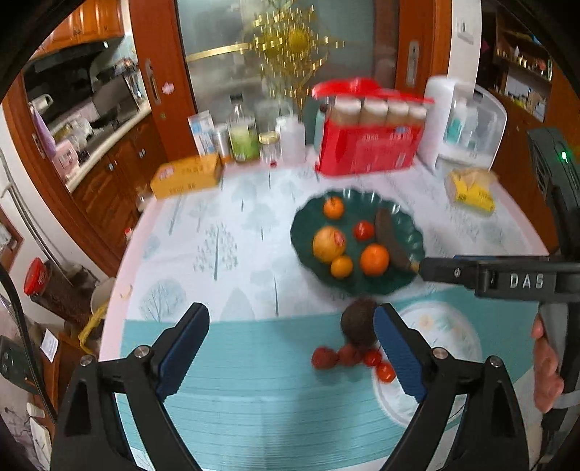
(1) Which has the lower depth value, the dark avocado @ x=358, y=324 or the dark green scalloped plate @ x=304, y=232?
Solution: The dark avocado is closest.
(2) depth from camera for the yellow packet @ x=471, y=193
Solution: Its depth is about 15.5 in.
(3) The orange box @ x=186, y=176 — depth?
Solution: About 18.9 in from the camera.
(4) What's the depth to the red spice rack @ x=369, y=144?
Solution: It's 17.1 in away.
